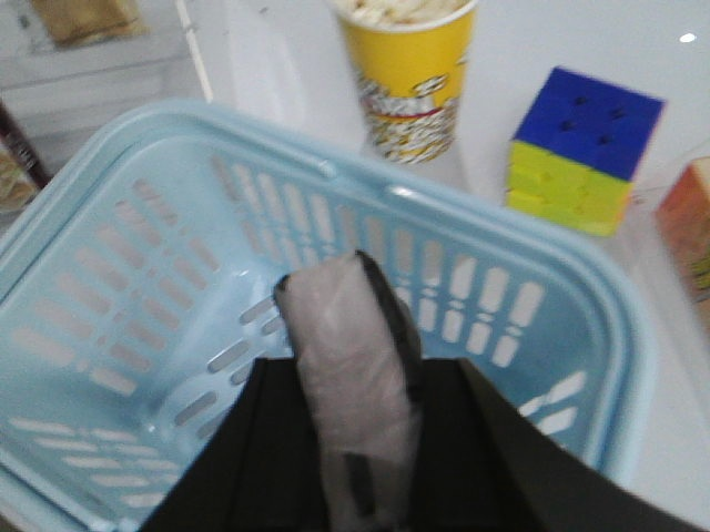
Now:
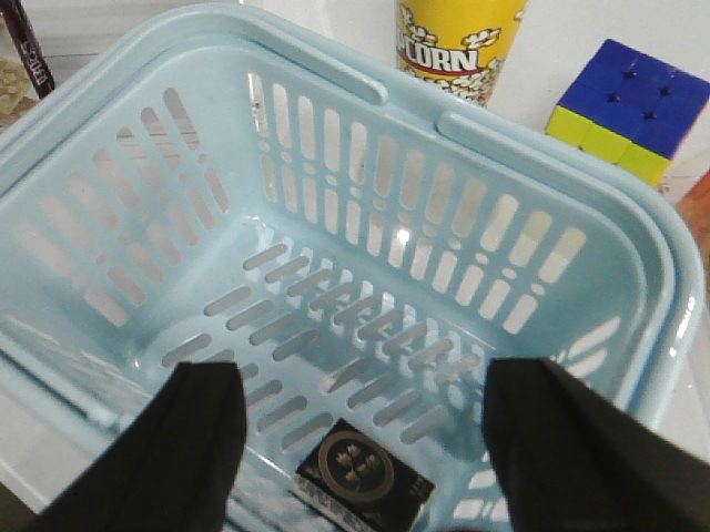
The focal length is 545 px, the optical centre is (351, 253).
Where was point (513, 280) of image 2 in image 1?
[489, 323]
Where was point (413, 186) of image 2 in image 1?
[378, 245]
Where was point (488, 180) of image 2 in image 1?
[442, 241]
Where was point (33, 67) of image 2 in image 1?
[21, 153]
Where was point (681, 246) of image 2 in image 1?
[622, 301]
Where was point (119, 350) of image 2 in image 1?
[132, 417]
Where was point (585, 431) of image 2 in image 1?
on the gripper
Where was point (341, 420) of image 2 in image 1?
hidden
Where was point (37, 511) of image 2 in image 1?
out of view
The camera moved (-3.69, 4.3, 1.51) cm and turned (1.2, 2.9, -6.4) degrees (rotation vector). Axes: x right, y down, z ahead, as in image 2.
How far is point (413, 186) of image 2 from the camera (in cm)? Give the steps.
In image 1: (378, 245)
Lens distortion: small
Without the rotation = (378, 245) rotated by (-1.2, -2.9, 6.4) degrees = (351, 258)
Disparity in y = 258 − 186 = 72 px
Pixels from centre = 258 − 253 = 5 px
Depth = (focal length × move down − pixels from centre × move ahead) ÷ disparity = (545 × 4.3 − 5 × 1.51) ÷ 72 = (2343.5 − 7.55) ÷ 72 = 2335.95 ÷ 72 = 32.4 cm
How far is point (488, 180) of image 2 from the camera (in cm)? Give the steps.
In image 1: (442, 241)
Lens distortion: small
Without the rotation = (442, 241) rotated by (-1.2, -2.9, 6.4) degrees = (414, 261)
Disparity in y = 261 − 180 = 81 px
Pixels from centre = 261 − 253 = 8 px
Depth = (focal length × move down − pixels from centre × move ahead) ÷ disparity = (545 × 4.3 − 8 × 1.51) ÷ 81 = (2343.5 − 12.08) ÷ 81 = 2331.42 ÷ 81 = 28.8 cm
